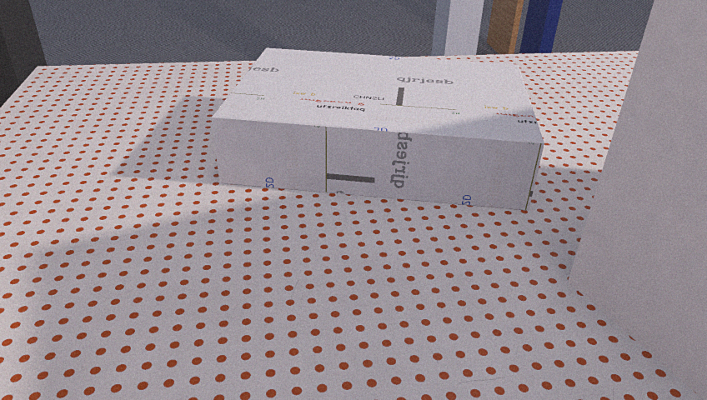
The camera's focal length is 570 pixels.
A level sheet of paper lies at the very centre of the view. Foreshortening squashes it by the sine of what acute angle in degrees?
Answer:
33°
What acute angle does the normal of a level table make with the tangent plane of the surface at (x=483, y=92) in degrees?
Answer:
90°
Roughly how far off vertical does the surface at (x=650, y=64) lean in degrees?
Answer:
0°
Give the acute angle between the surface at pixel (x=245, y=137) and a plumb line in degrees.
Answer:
0°
